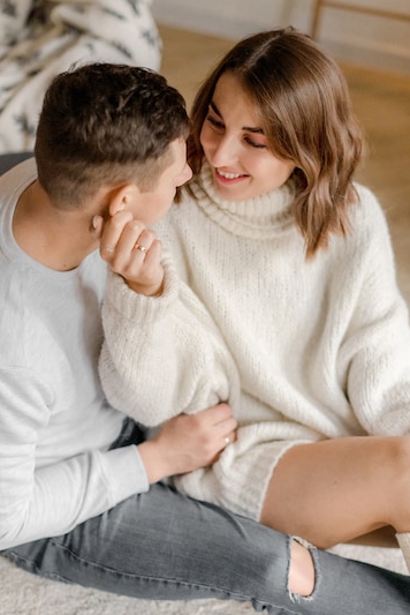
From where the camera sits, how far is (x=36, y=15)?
2396 millimetres

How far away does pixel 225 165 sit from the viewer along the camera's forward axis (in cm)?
126

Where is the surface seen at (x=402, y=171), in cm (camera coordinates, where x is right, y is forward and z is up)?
(67, 293, 46)

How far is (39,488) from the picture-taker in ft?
4.11

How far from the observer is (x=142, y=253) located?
43.4 inches

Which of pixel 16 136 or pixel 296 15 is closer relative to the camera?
pixel 16 136

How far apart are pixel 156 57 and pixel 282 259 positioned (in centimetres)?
114

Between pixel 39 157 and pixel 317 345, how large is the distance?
1.94 feet

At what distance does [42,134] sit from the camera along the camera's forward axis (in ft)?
3.47

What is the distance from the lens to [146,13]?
2.31 meters

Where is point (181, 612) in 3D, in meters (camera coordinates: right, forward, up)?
(-0.04, 1.42, -0.49)

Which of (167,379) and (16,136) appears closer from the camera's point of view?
(167,379)

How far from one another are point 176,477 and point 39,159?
24.0 inches

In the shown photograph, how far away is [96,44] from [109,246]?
1.25 meters

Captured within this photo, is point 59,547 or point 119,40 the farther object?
point 119,40

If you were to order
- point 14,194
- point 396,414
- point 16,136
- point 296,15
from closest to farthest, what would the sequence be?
1. point 14,194
2. point 396,414
3. point 16,136
4. point 296,15

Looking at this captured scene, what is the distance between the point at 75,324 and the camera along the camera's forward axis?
123 centimetres

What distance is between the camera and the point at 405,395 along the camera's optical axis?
139 centimetres

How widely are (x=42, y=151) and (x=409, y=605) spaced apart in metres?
0.87

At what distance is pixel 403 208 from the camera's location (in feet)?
8.85

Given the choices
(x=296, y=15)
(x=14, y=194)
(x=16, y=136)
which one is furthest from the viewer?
(x=296, y=15)

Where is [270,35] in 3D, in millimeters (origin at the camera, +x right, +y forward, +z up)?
(94, 1245, 394)

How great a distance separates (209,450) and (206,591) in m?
0.21
